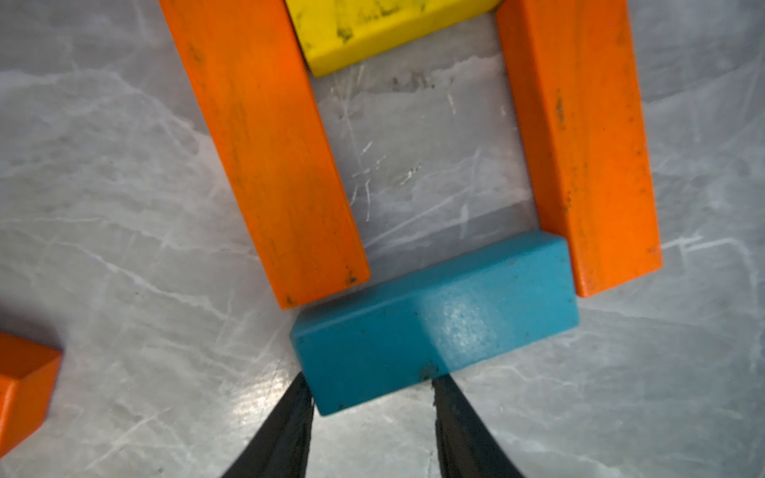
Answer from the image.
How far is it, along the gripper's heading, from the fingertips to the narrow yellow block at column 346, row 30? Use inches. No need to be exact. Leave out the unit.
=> 1
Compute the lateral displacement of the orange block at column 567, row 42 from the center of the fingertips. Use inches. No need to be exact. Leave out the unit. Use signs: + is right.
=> +2
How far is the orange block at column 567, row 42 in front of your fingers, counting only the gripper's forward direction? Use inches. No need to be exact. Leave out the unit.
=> 1
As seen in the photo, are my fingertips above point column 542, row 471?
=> yes
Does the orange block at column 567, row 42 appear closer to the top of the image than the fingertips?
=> yes
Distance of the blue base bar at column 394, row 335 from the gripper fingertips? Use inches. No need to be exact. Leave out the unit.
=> 1
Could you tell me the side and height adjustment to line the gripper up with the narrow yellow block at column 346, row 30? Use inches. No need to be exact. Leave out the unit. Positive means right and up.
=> (+0, +4)
